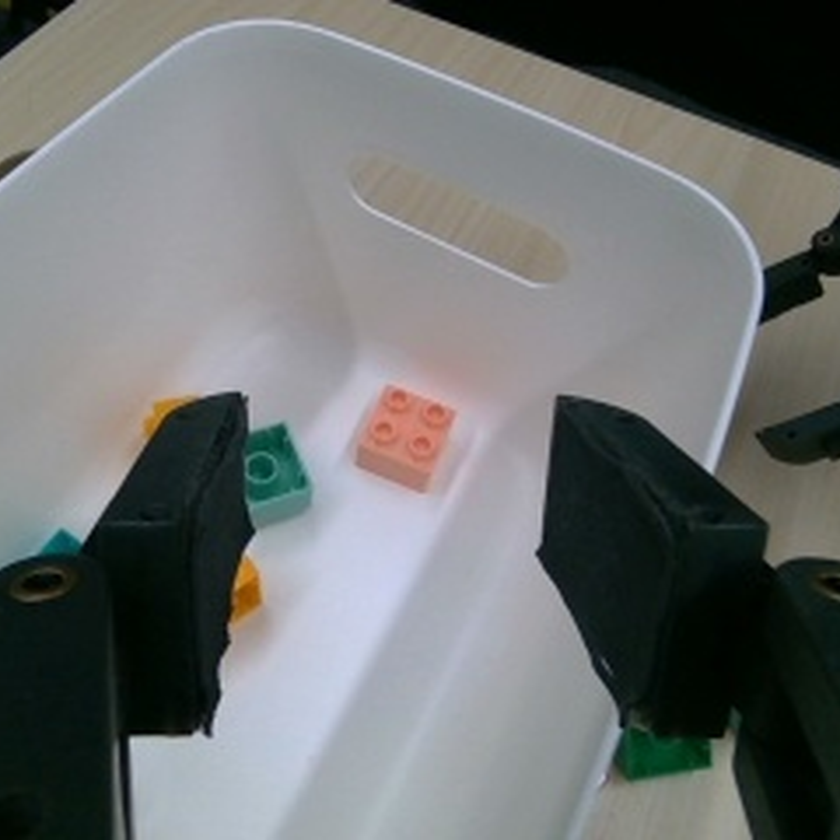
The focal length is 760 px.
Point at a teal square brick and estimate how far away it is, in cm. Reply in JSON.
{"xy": [278, 481], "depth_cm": 29.4}
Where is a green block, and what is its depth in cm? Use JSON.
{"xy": [652, 757], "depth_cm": 26.4}
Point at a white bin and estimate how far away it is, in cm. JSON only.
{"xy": [180, 264], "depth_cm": 28.2}
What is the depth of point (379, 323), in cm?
32.5
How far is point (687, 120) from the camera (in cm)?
45.1
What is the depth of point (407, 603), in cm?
29.2
